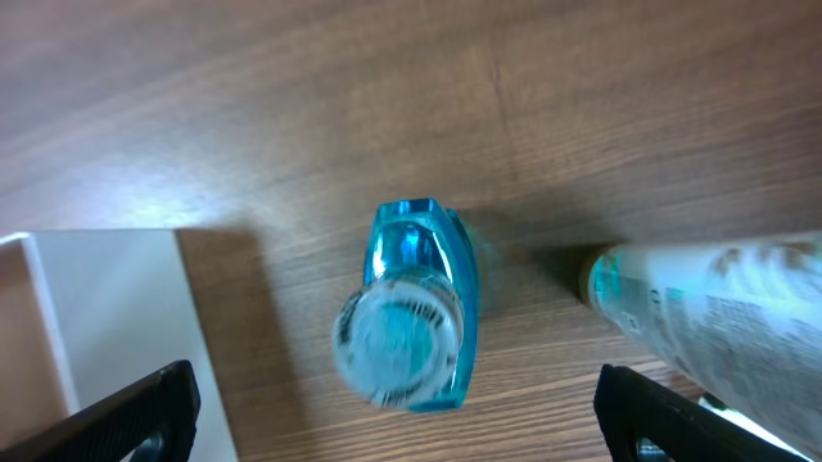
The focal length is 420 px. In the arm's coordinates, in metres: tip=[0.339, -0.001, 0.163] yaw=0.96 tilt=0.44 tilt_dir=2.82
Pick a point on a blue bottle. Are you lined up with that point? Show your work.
Blue bottle: pixel (411, 308)
Spot straight below the gripper: (410, 370)
Error right in the image ≈ 0.000 m
Error up in the image ≈ 0.016 m
Image right, in the arm's axes = (cos(yaw), sin(yaw)) = (cos(0.96), sin(0.96)) = (0.574, 0.819)
Image up, in the arm's axes = (-sin(yaw), cos(yaw)) = (-0.819, 0.574)
Move = error right * image right + error up * image up = 0.000 * (0.574, 0.819) + 0.016 * (-0.819, 0.574) = (-0.013, 0.009) m
New position = tip + move = (0.339, -0.001) + (-0.013, 0.009) = (0.326, 0.008) m
Length of the move = sqrt((-0.013)^2 + 0.009^2) = 0.016 m
Lined up (within 0.02 m)? 0.016 < 0.02, so yes
